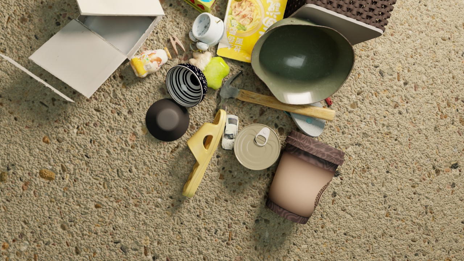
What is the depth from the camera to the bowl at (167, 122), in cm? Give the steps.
Edges: (145, 119), (189, 119)
Actual size parallel to the image plane ≈ 12.4 cm
Apparent size = 189 - 145 = 44 px
Focal length ≈ 330 px
Depth = focal length × actual size / apparent size = 330 × 12.4 / 44 = 93.0 cm
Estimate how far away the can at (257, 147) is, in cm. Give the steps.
Edges: (233, 147), (281, 147)
Actual size parallel to the image plane ≈ 13.4 cm
Apparent size = 281 - 233 = 48 px
Depth = focal length × actual size / apparent size = 330 × 13.4 / 48 = 92.1 cm
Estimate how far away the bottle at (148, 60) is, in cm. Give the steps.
Edges: (133, 69), (169, 52)
Actual size parallel to the image plane ≈ 11.0 cm
Apparent size = √((169 - 133)² + (69 - 52)²) = 40 px
Depth = focal length × actual size / apparent size = 330 × 11.0 / 40 = 90.8 cm
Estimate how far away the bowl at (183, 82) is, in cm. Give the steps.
Edges: (186, 63), (186, 107)
Actual size parallel to the image plane ≈ 12.1 cm
Apparent size = 107 - 63 = 44 px
Depth = focal length × actual size / apparent size = 330 × 12.1 / 44 = 90.8 cm
